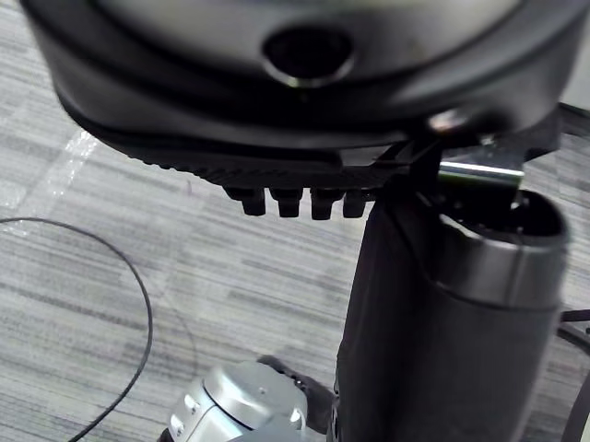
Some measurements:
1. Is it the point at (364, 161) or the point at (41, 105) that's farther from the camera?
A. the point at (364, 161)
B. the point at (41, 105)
B. the point at (41, 105)
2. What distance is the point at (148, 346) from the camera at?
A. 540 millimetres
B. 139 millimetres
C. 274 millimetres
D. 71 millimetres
A. 540 millimetres
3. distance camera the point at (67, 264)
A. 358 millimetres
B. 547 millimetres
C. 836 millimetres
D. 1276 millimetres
B. 547 millimetres
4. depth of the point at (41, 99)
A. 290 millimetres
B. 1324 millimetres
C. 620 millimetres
C. 620 millimetres
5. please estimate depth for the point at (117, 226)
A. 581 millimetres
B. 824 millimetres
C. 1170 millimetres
A. 581 millimetres
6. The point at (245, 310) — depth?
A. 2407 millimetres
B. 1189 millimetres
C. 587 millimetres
C. 587 millimetres
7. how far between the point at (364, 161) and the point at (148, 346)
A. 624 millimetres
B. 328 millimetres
A. 624 millimetres
